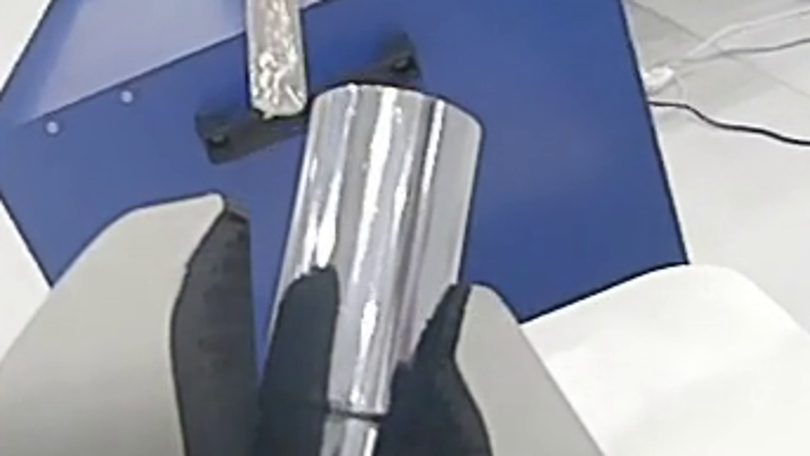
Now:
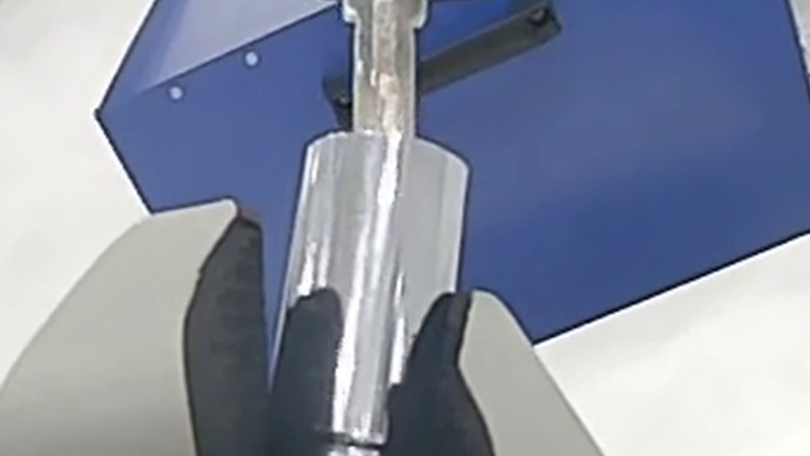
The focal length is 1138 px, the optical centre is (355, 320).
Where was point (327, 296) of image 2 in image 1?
moved
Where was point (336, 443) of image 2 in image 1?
moved
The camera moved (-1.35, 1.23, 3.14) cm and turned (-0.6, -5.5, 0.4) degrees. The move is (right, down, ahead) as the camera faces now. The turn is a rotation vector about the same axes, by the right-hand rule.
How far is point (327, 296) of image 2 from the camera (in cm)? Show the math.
In image 1: it moved, so can't triangulate
Depth ≈ 12.1 cm
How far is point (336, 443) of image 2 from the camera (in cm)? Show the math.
In image 1: it moved, so can't triangulate
Depth ≈ 11.3 cm
